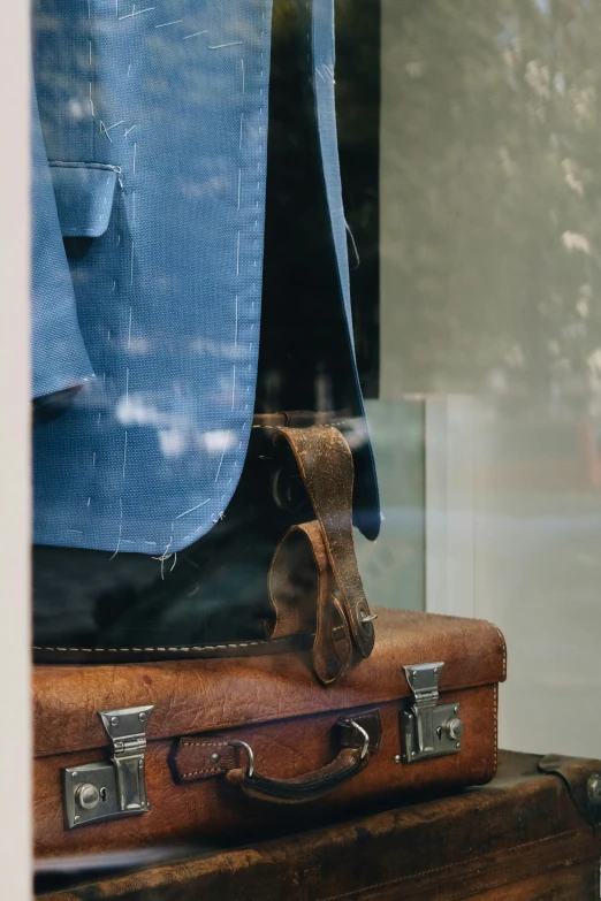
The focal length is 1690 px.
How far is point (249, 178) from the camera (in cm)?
132.7
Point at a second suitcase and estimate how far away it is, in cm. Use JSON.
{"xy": [261, 738], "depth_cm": 135.5}
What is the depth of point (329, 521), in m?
1.373
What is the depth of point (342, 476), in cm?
138.2
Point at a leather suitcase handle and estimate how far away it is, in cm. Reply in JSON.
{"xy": [314, 777], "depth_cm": 135.0}
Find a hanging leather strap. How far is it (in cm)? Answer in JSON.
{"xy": [325, 550], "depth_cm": 136.8}
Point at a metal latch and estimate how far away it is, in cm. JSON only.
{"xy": [111, 774], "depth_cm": 126.2}
